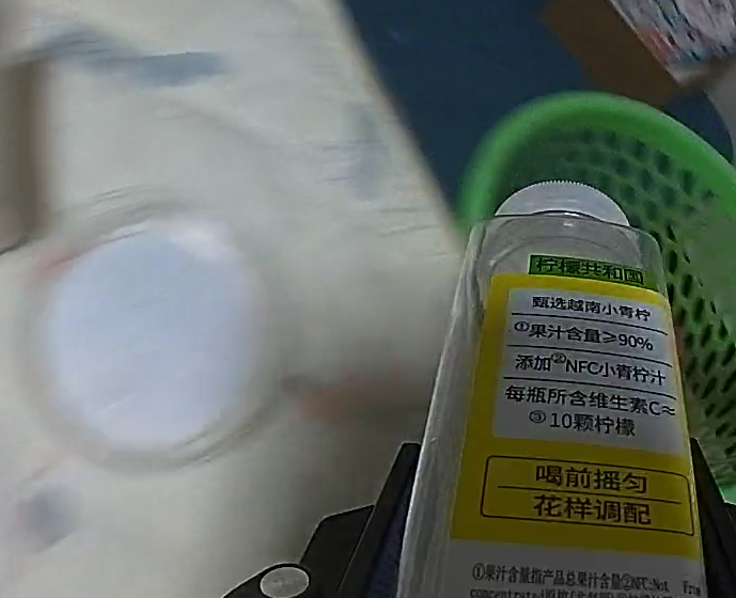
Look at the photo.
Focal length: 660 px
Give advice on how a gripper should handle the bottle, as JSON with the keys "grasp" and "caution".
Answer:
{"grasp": "Close the jaws on opposite sides of the bottle's body with moderate, even force", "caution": "Avoid squeezing too hard, as the clear walls may flex, and don't pull on the cap"}
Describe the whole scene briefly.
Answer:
A clear bottle with a white cap and a yellow, white and green label printed in Chinese stands out at the lower right, between the dark parts of a gripper. Behind it is a green basket with holes in its sides, next to a dark blue area. The left side shows a blurred pale surface with a round whitish shape on it.
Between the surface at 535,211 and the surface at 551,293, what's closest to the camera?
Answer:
surface at 551,293
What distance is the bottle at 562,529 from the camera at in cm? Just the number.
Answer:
7.7
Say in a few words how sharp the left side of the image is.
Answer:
Heavily blurred, apparently by motion.
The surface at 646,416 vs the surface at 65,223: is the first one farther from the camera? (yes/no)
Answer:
no
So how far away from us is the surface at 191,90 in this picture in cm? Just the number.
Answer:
25.5
